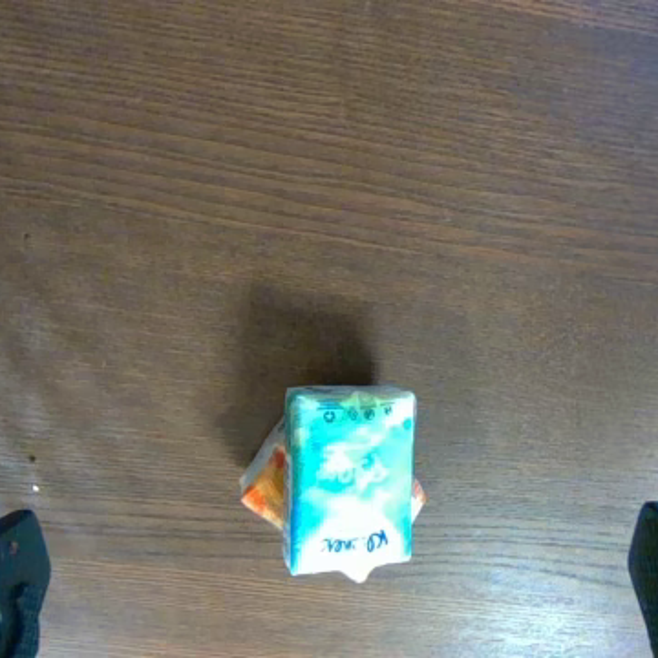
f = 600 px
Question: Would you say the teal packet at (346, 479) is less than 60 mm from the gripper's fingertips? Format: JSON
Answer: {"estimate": false}

